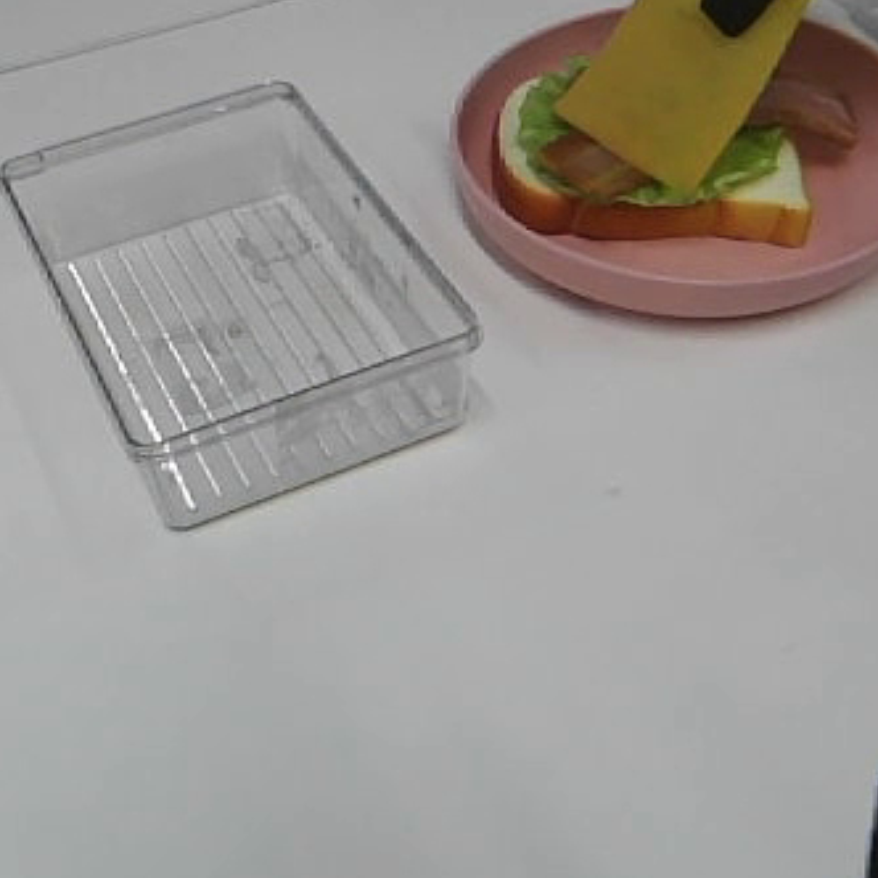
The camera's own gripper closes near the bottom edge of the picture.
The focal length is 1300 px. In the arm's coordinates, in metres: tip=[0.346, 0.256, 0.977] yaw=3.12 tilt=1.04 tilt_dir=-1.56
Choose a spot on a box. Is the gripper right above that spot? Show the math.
Box: at (273, 334)
Where the gripper would land: below the image
Offset right in the image ≈ -0.056 m
Offset up in the image ≈ 0.347 m
Image right, in the arm's axes = (cos(yaw), sin(yaw)) = (cos(3.12), sin(3.12)) = (-1.000, 0.022)
Image up, in the arm's axes = (-sin(yaw), cos(yaw)) = (-0.022, -1.000)
Move = offset right · image right + offset up · image up = -0.056 · (-1.000, 0.022) + 0.347 · (-0.022, -1.000) = (0.048, -0.348) m
Target = tip + move = (0.346, 0.256) + (0.048, -0.348) = (0.394, -0.092) m
Distance to move = √(0.048² + (-0.348)²) = 0.351 m
Lined up (within 0.02 m)? 0.351 ≥ 0.02, so no
